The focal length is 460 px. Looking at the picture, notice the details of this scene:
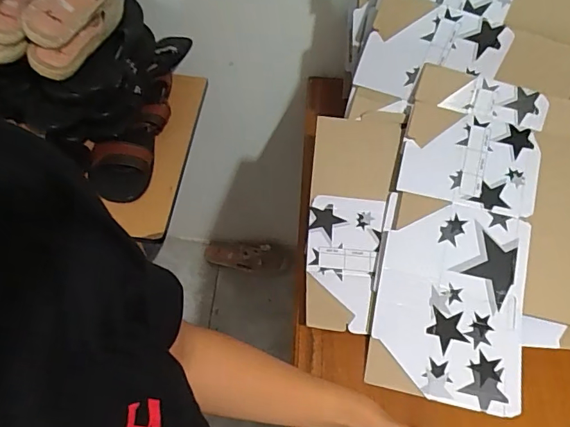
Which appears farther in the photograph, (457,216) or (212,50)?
(212,50)

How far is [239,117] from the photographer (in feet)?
3.65

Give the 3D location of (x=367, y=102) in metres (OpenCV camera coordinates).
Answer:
(0.129, -0.173, 0.723)

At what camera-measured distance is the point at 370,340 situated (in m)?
0.63

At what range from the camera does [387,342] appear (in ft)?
2.05

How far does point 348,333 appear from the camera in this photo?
0.64 meters

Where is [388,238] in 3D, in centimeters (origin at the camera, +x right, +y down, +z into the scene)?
(15.2, 3.7, 67.9)

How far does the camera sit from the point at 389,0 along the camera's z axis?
659mm

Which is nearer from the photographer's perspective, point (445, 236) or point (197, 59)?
point (445, 236)

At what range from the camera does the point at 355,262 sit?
2.231ft

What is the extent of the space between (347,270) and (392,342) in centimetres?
11.8

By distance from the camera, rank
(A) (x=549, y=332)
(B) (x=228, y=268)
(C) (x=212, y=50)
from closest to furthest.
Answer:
(A) (x=549, y=332) < (C) (x=212, y=50) < (B) (x=228, y=268)

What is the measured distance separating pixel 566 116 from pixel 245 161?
29.52 inches

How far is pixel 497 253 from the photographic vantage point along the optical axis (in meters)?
0.67

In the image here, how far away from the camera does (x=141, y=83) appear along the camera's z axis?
0.77 meters

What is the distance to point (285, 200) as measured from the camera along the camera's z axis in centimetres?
130.9

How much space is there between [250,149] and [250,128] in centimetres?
7.1

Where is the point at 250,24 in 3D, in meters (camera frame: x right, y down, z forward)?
(-0.068, -0.368, 0.898)

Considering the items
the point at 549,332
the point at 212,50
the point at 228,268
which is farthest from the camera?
the point at 228,268

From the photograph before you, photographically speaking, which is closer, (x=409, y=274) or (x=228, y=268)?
(x=409, y=274)

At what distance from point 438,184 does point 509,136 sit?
0.14 m

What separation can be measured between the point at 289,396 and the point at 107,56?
51.5 centimetres

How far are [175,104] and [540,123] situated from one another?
0.65 meters
